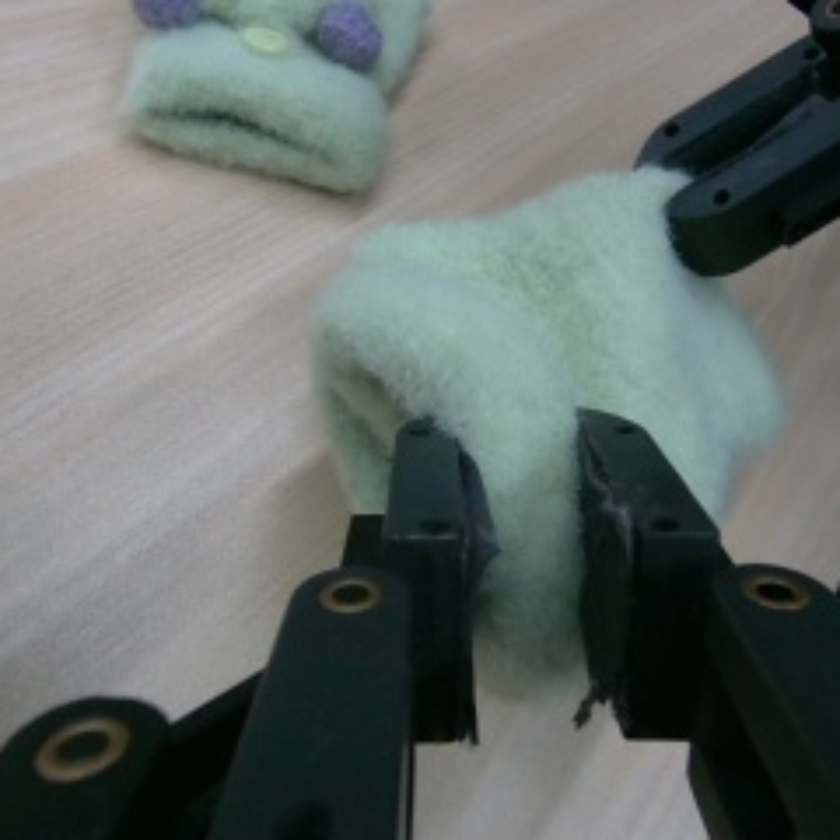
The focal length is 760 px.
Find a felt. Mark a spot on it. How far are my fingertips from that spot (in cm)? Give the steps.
Where the fingertips would meet: pixel (519, 470), depth ~ 11.4 cm
Felt: pixel (278, 113), depth ~ 17.0 cm
Ahead = object depth - fingertip depth = 17.0 - 11.4 = 5.6 cm
Right of the fingertips ~ -4.9 cm
Down from the fingertips ~ -7.6 cm
Straight-line distance = sqrt(ahead**2 + right**2 + down**2) = sqrt(5.6**2 + (-4.9)**2 + (-7.6)**2) = 10.6 cm
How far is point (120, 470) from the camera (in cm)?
13.4
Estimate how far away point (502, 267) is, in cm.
12.7
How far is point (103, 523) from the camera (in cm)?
12.9
